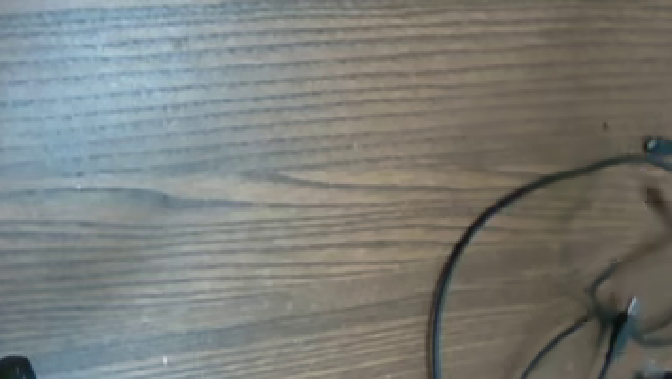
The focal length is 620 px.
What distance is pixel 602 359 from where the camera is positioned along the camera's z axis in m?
0.446

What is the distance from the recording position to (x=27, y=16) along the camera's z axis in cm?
24.0

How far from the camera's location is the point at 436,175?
0.350 meters

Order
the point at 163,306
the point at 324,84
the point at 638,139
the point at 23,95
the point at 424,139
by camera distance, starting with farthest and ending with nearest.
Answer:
1. the point at 638,139
2. the point at 424,139
3. the point at 324,84
4. the point at 163,306
5. the point at 23,95

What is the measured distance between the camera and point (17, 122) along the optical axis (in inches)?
9.52

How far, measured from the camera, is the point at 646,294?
1.526ft

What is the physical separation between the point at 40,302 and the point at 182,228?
0.211 feet

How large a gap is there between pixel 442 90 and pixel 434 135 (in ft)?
0.086

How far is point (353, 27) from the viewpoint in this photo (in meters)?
0.313

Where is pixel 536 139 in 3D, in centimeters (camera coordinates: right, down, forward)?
(12.8, -3.2, 38.9)

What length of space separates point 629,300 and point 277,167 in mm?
306

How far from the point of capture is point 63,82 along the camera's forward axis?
0.815 feet

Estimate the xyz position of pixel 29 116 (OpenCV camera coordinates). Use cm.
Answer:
(-12.1, -2.9, 24.3)

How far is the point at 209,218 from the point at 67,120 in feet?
0.243

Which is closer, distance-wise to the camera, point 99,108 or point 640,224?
point 99,108

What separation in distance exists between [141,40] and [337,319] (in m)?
0.169

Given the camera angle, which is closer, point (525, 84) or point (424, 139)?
point (424, 139)

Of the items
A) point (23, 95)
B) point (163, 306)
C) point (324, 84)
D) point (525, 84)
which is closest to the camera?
point (23, 95)

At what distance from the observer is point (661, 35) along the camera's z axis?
0.445m

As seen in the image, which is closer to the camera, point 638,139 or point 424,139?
point 424,139

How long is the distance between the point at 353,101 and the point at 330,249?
0.077 metres

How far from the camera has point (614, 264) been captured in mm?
441

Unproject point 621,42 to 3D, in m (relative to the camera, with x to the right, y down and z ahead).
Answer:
(0.199, -0.102, 0.422)
